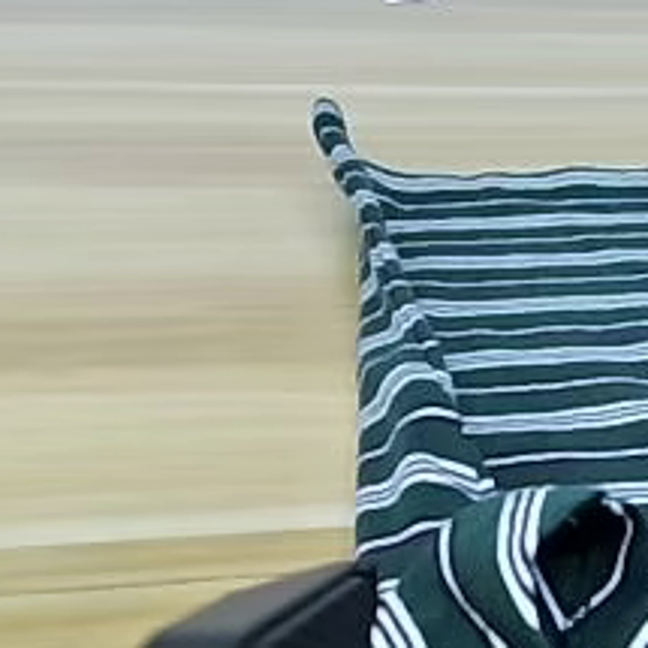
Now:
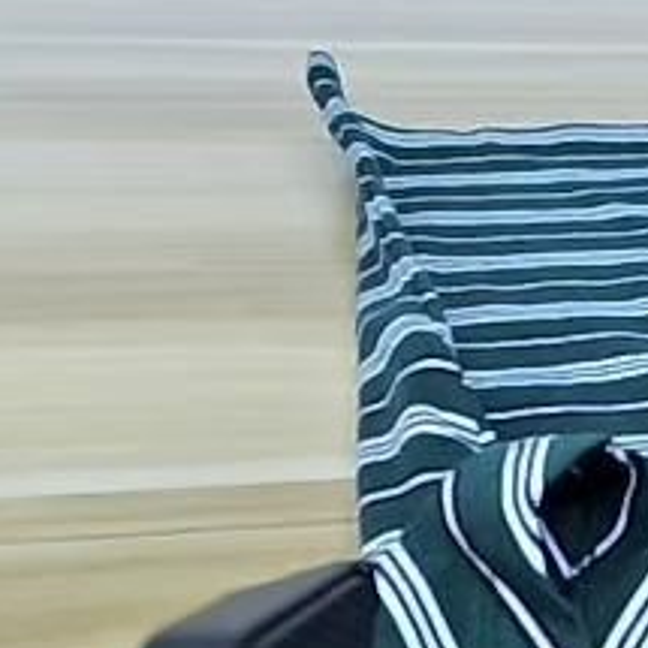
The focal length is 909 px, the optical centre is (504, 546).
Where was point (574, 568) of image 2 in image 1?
[569, 620]
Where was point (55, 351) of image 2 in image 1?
[57, 396]
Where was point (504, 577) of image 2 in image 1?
[499, 629]
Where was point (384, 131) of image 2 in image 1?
[388, 176]
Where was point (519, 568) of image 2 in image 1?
[513, 620]
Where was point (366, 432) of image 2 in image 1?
[365, 479]
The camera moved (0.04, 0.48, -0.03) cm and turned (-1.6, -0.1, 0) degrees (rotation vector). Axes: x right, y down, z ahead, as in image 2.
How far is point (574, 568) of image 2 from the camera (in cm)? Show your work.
Match in image 1: (569, 620)
Lens distortion: small
With the camera's turn undone = (569, 620) rotated by (1.6, 0.1, 0) degrees = (570, 595)
Parallax in y = 595 - 568 = 27 px
Pixels from centre = 595 - 546 = 49 px
Depth = (focal length * move down - pixels from centre * move ahead) / parallax = (909 * 0.48 - 49 * (-0.03)) / 27 = (436.32 - (-1.47)) / 27 = 437.79 / 27 = 16.2 cm
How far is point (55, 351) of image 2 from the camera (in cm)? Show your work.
Match in image 1: (57, 396)
Lens distortion: small
With the camera's turn undone = (57, 396) rotated by (1.6, 0.1, 0) degrees = (57, 370)
Parallax in y = 370 - 351 = 19 px
Pixels from centre = 370 - 546 = -176 px
Depth = (focal length * move down - pixels from centre * move ahead) / parallax = (909 * 0.48 - (-176) * (-0.03)) / 19 = (436.32 - 5.28) / 19 = 431.04 / 19 = 22.7 cm
